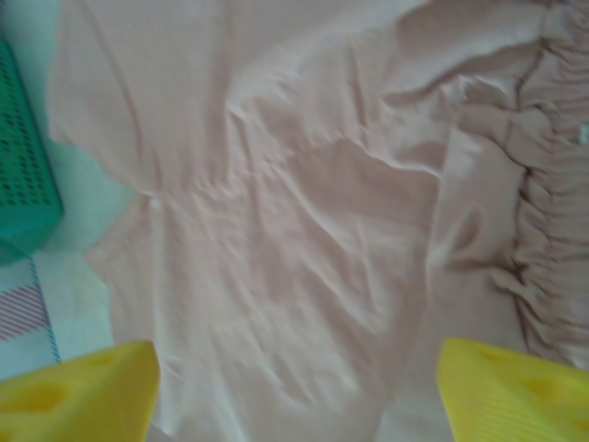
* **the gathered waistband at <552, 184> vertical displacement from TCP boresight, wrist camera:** 31 mm up
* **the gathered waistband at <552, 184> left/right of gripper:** Right
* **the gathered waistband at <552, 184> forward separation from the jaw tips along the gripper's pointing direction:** 45 mm
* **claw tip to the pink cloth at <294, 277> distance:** 149 mm
